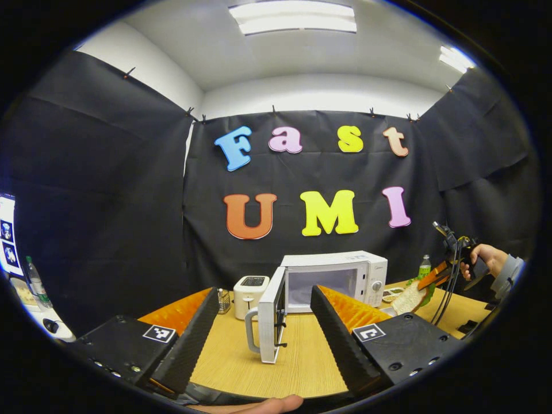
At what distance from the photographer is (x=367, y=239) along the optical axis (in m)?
0.976

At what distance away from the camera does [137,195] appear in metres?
0.701

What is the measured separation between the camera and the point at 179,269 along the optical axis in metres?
0.858

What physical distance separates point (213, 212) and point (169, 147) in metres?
0.525

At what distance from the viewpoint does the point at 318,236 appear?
1027mm

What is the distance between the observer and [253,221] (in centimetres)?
103.3

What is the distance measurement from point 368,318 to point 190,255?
3.499 ft

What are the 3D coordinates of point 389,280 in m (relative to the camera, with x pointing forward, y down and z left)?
(0.910, 0.517, -0.721)

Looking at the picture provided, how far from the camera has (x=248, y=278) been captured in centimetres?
67.7

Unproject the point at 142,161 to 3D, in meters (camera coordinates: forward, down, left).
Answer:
(0.732, -0.270, 0.676)

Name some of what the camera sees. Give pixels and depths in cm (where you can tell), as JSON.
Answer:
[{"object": "microwave oven", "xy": [334, 279], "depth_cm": 62.3}, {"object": "handle", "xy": [250, 330]}, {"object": "sandwich", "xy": [411, 296]}]

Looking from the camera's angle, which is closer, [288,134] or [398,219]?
[398,219]

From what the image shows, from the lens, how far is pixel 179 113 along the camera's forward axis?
0.965 meters

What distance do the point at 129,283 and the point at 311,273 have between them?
0.809 meters

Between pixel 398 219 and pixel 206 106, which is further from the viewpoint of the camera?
pixel 206 106

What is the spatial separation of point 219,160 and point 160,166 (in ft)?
1.277

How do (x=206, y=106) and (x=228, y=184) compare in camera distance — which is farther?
(x=206, y=106)

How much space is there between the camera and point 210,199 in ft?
3.394
